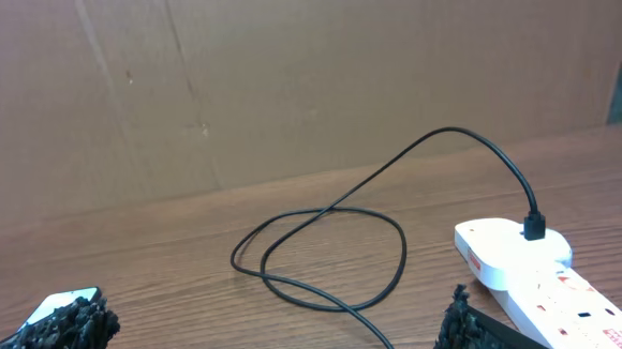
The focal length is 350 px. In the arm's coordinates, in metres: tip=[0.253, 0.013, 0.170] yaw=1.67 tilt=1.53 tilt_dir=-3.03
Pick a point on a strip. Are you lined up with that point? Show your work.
Strip: at (536, 272)
Spot straight below the gripper: below the image
Offset right in the image ≈ 0.178 m
Offset up in the image ≈ 0.145 m
Image right, in the arm's axes = (cos(yaw), sin(yaw)) = (cos(1.67), sin(1.67)) = (-0.099, 0.995)
Image up, in the arm's axes = (-sin(yaw), cos(yaw)) = (-0.995, -0.099)
Move = offset right · image right + offset up · image up = 0.178 · (-0.099, 0.995) + 0.145 · (-0.995, -0.099) = (-0.162, 0.163) m
Target = tip + move = (0.253, 0.013) + (-0.162, 0.163) = (0.091, 0.176) m
Length of the move = √((-0.162)² + 0.163²) = 0.230 m
Lined up (within 0.02 m)? 0.230 ≥ 0.02, so no
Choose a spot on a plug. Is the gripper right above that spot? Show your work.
Plug: at (534, 226)
Spot straight below the gripper: below the image
Offset right in the image ≈ 0.186 m
Offset up in the image ≈ 0.167 m
Image right, in the arm's axes = (cos(yaw), sin(yaw)) = (cos(1.67), sin(1.67)) = (-0.099, 0.995)
Image up, in the arm's axes = (-sin(yaw), cos(yaw)) = (-0.995, -0.099)
Move = offset right · image right + offset up · image up = 0.186 · (-0.099, 0.995) + 0.167 · (-0.995, -0.099) = (-0.185, 0.169) m
Target = tip + move = (0.253, 0.013) + (-0.185, 0.169) = (0.068, 0.182) m
Length of the move = √((-0.185)² + 0.169²) = 0.251 m
Lined up (within 0.02 m)? 0.251 ≥ 0.02, so no
